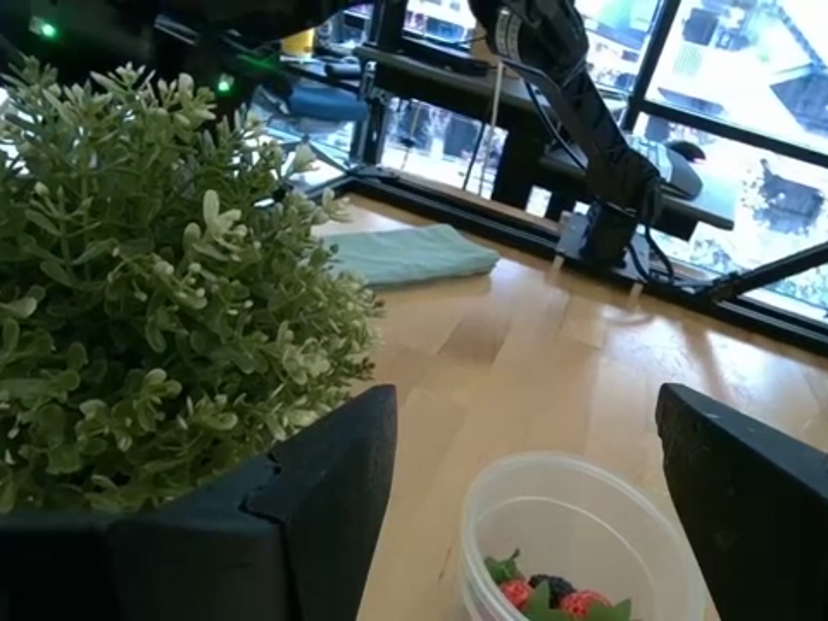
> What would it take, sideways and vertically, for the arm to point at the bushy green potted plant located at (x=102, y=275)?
left by 4.8 inches, then up by 0.4 inches
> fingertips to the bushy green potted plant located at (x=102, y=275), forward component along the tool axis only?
2.6 inches
